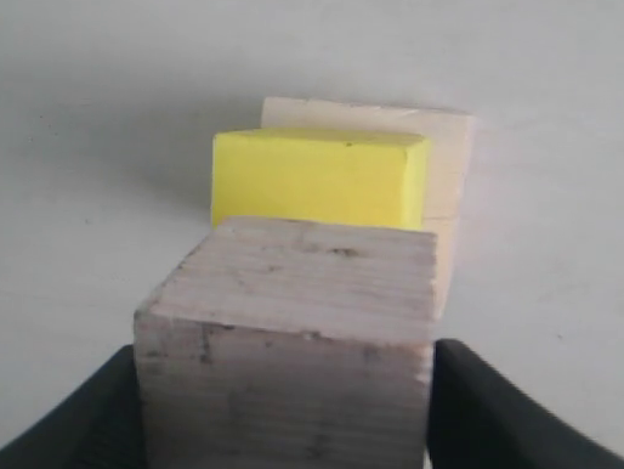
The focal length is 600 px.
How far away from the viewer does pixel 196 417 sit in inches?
3.90

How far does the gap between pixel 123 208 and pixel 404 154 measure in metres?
0.240

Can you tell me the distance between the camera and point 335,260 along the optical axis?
11.6 cm

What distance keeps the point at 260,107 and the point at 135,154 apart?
0.086 m

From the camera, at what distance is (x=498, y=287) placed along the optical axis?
30.5cm

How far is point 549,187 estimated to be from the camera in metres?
0.289

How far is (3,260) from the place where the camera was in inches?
15.72

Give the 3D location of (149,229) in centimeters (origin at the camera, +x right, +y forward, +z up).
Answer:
(-9.9, 36.0, 0.3)

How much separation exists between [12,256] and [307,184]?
297 mm

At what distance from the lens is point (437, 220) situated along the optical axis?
0.746ft

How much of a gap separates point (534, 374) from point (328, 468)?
0.855ft

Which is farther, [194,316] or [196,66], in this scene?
[196,66]

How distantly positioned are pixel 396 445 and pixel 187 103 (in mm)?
279

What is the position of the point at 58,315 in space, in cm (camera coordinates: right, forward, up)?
(-16.8, 39.4, -5.4)

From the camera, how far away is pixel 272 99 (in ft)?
0.783

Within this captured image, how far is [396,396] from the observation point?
0.090 m

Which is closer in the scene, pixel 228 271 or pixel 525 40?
pixel 228 271

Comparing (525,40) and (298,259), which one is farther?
(525,40)

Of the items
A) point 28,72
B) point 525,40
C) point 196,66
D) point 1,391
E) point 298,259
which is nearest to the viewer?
point 298,259

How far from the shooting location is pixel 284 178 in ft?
0.588

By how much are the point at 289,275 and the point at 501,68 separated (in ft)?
0.712

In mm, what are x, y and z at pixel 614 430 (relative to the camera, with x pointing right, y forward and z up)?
(146, 302, -95)

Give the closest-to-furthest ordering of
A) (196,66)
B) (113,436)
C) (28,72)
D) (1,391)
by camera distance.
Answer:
(113,436) < (196,66) < (28,72) < (1,391)
